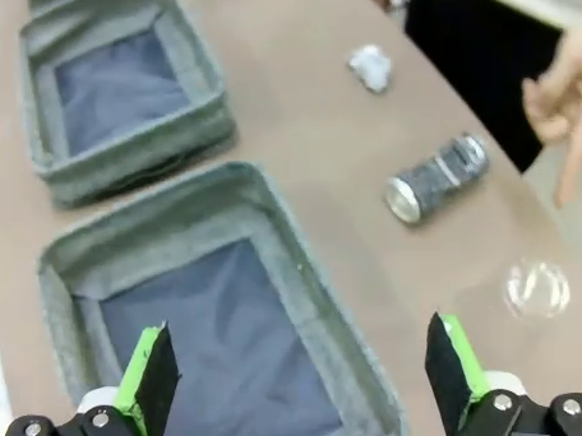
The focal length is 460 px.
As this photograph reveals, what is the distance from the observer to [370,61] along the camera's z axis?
1.745 ft

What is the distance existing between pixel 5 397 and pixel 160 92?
45.2 cm

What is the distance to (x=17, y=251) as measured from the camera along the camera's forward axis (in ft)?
1.50

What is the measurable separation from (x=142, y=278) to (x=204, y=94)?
23.5cm

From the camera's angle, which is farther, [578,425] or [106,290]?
[106,290]

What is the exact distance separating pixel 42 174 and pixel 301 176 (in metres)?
0.27

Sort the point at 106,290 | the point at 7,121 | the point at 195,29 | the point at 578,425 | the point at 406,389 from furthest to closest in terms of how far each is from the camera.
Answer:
the point at 7,121
the point at 195,29
the point at 106,290
the point at 406,389
the point at 578,425

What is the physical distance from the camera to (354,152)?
0.51m

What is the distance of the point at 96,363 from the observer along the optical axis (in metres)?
0.39

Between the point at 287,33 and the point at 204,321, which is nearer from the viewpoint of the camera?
the point at 204,321

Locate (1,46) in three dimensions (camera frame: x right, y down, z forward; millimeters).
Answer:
(-474, -283, 630)

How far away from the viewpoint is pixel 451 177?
0.44m

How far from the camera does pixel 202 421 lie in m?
0.37

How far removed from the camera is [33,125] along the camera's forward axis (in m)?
0.45

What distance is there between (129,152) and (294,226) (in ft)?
0.65

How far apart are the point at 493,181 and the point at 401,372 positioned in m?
0.24

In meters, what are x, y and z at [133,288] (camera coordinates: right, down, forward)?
(-0.151, 0.068, 0.428)

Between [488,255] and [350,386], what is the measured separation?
0.649ft

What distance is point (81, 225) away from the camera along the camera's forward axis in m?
0.38

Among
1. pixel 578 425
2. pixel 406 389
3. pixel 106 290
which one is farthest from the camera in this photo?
pixel 106 290

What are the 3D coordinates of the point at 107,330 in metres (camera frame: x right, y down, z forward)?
(-0.171, 0.106, 0.407)

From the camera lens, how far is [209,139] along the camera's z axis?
1.603 ft

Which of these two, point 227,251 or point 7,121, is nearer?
point 227,251
